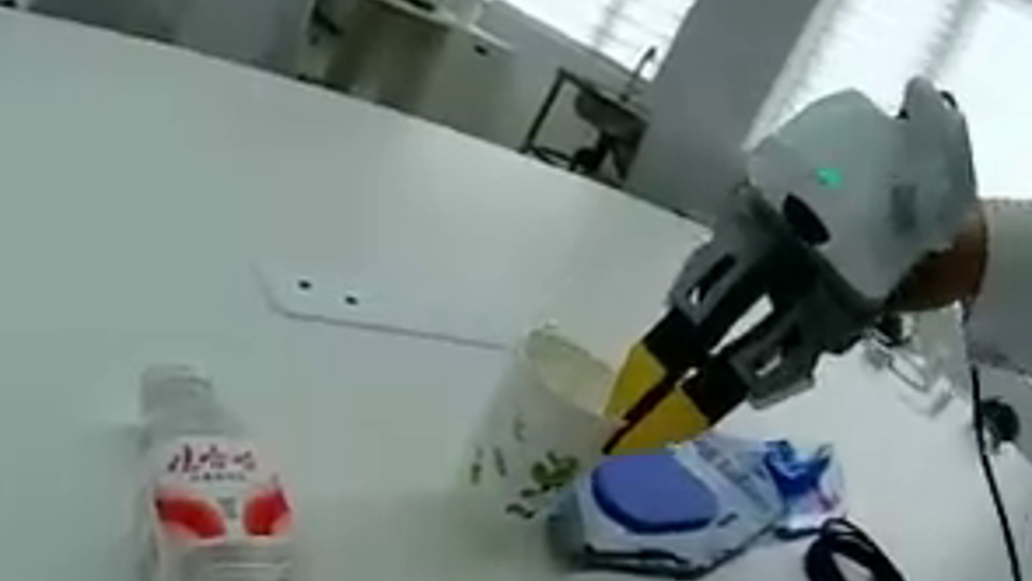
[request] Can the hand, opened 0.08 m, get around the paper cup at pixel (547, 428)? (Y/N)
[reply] Y
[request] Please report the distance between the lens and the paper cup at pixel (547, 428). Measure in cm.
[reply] 32
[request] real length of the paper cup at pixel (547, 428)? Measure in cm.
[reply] 9
